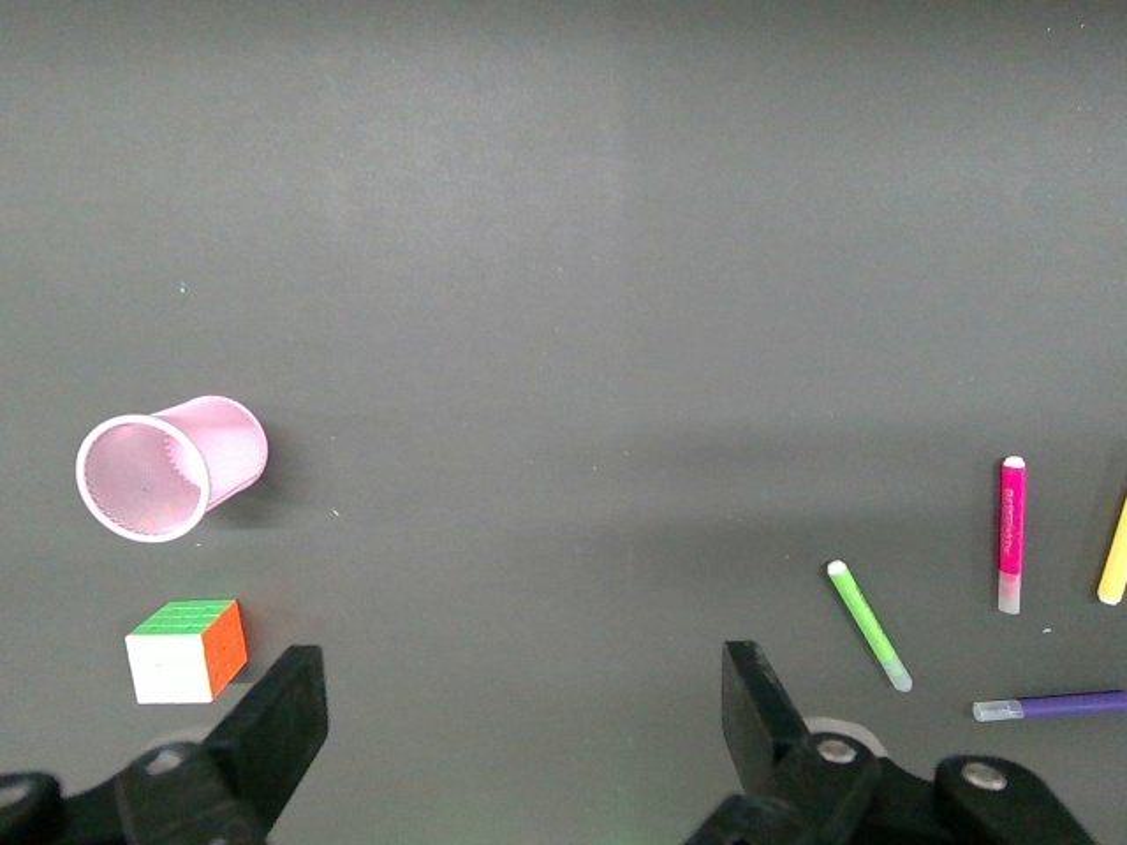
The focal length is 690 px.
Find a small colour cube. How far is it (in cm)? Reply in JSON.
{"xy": [187, 648], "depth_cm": 52.5}
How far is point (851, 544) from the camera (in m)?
0.56
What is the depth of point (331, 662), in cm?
59.4
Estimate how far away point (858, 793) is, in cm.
9.6
